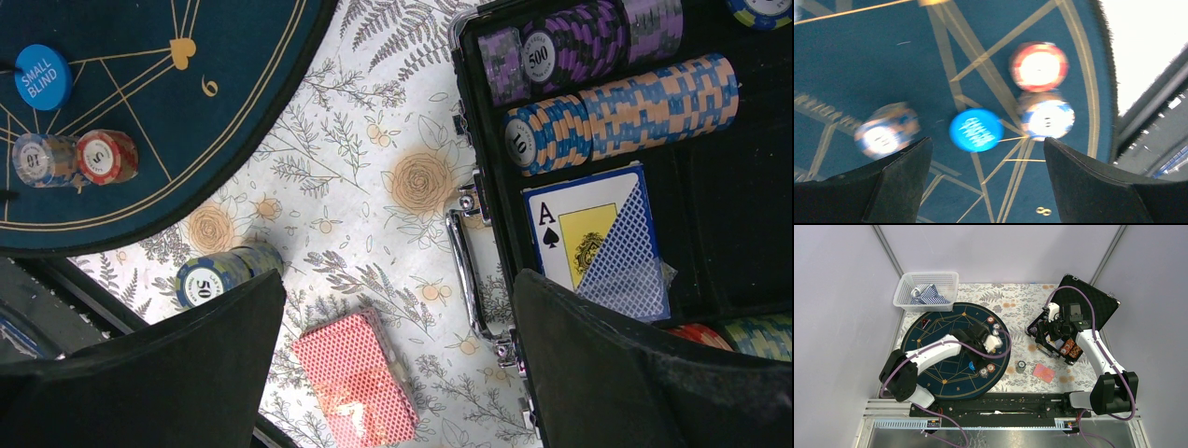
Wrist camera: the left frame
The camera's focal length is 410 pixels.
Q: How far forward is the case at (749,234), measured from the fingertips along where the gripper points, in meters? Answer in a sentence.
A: In the pointing direction, the distance still to close between the jaws and the case at (749,234) is 0.062 meters.
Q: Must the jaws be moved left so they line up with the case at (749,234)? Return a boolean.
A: False
